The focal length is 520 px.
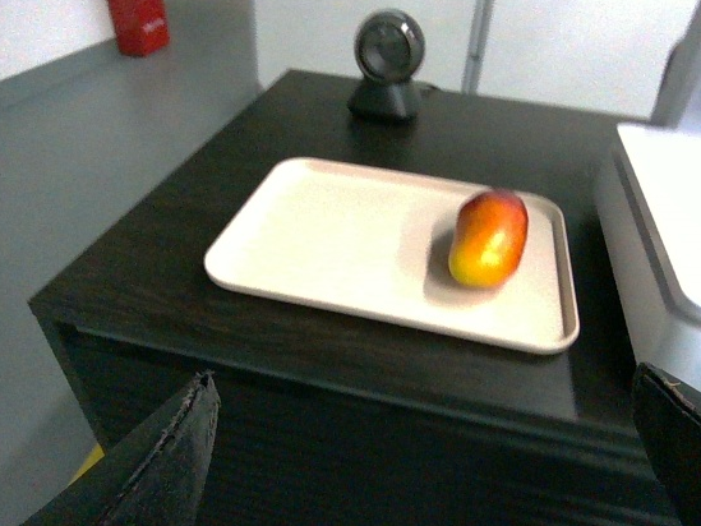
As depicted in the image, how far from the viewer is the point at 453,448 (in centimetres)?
36.4

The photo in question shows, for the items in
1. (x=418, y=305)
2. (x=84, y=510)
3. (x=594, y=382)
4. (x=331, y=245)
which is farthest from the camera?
(x=331, y=245)

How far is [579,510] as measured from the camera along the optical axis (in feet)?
1.191

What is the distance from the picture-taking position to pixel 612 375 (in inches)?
14.36

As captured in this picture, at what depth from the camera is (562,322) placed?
40.5 centimetres

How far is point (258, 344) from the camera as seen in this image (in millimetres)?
387

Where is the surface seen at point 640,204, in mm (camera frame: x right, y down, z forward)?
(232, -47, 399)

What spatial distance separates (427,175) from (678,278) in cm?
32.4

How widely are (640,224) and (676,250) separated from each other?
59 millimetres

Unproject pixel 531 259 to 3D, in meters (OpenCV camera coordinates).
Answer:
(0.168, -0.003, 0.468)

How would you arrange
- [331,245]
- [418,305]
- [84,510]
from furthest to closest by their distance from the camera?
[331,245]
[418,305]
[84,510]

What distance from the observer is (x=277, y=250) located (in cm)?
47.1

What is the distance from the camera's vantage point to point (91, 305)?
0.413 metres

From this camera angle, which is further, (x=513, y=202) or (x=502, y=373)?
(x=513, y=202)

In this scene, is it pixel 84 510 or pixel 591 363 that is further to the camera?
pixel 591 363

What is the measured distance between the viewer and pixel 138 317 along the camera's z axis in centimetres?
40.5

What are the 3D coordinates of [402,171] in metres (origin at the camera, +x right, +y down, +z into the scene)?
(0.062, -0.107, 0.601)

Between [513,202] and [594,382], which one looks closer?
[594,382]

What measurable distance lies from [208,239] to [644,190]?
0.379m

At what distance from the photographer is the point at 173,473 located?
0.270 feet

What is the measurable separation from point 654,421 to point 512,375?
28.8 cm

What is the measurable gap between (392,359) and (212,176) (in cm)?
32.0
